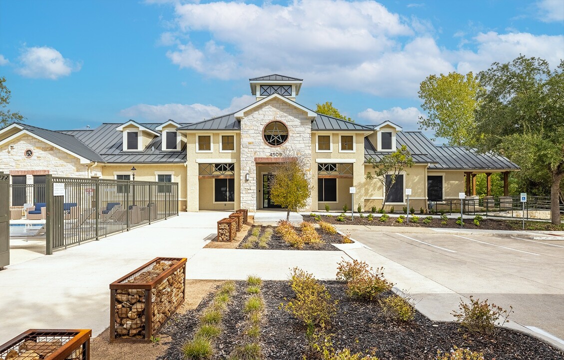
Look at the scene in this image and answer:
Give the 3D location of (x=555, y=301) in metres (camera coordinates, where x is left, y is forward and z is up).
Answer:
(-4.89, 6.99, -2.17)

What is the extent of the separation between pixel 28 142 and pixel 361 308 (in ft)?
85.1

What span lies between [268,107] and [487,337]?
916 inches

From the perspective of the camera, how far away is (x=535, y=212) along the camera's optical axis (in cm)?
2633

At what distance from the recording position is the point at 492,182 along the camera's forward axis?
130 ft

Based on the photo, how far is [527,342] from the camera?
15.6 feet

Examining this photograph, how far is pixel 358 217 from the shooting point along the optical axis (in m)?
22.8

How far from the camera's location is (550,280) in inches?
354

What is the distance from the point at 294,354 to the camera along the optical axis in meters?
4.39

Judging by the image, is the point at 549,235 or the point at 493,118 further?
the point at 493,118

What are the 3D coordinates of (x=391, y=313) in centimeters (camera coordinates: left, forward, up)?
(-151, 539, -184)

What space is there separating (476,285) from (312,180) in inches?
755

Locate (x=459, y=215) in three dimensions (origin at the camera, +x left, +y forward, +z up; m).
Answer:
(-11.96, 26.41, -2.41)

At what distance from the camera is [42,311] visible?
5.84 m

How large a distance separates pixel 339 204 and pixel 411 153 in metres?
6.71

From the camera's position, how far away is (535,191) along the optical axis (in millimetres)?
32812

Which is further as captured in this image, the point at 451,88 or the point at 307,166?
the point at 451,88

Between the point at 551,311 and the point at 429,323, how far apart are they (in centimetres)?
259

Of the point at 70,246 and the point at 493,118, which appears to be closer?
the point at 70,246

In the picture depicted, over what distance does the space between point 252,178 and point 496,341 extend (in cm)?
2243

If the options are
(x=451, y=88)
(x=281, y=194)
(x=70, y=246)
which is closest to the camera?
(x=70, y=246)

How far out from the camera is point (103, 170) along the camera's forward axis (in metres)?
27.6

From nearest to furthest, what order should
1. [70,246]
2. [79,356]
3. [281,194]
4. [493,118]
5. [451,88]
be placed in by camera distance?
[79,356], [70,246], [281,194], [493,118], [451,88]
